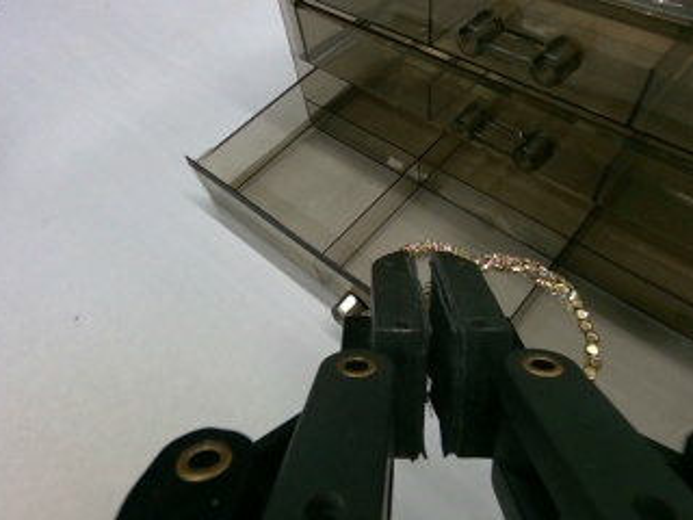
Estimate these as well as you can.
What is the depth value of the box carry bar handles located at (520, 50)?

13.0 centimeters

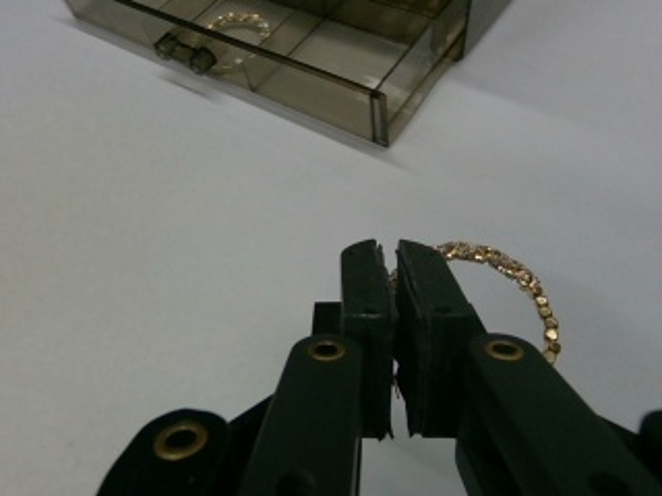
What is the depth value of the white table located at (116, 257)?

18.5 centimeters

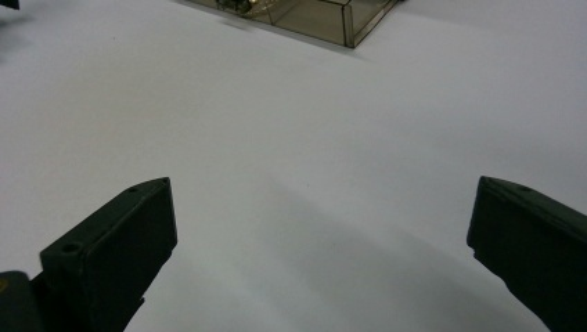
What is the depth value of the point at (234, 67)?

22.4 centimeters

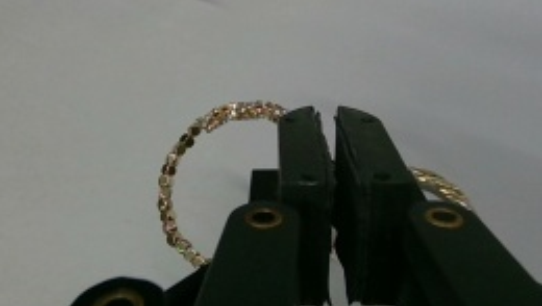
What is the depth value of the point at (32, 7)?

21.6 centimeters

